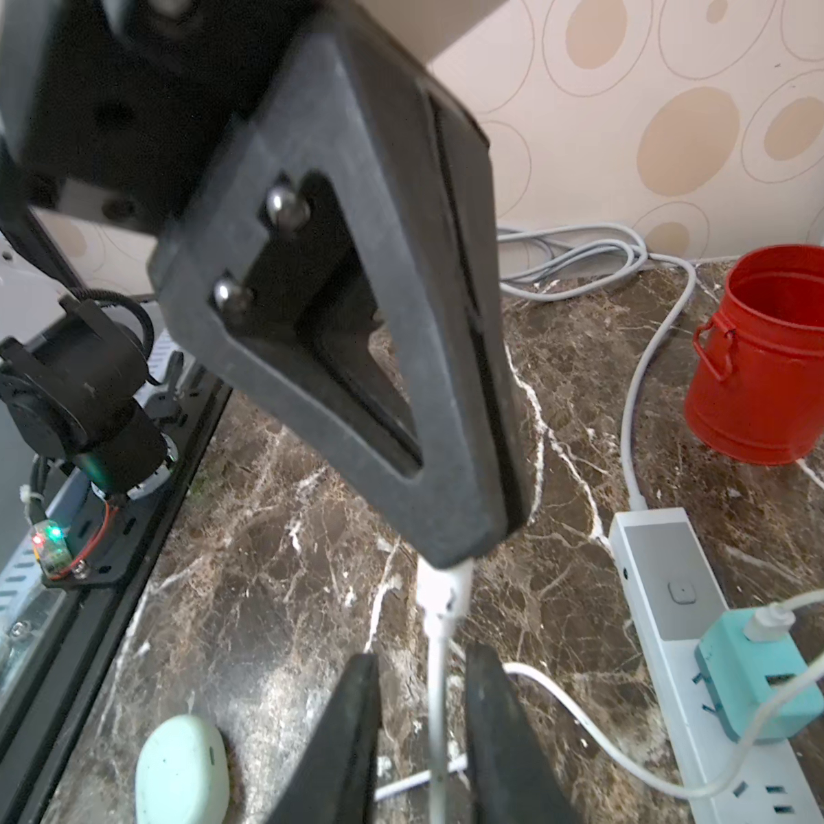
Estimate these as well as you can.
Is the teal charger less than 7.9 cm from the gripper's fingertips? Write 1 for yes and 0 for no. 0
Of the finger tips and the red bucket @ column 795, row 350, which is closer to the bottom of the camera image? The finger tips.
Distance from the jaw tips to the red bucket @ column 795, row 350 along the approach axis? Roughly 20.3 cm.
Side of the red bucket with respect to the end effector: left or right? Right.
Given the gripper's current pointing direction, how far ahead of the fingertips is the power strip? Roughly 12.8 cm.
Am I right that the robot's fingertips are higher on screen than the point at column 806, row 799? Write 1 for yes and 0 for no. 1.
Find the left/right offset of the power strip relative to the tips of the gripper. 14.0 cm to the right.
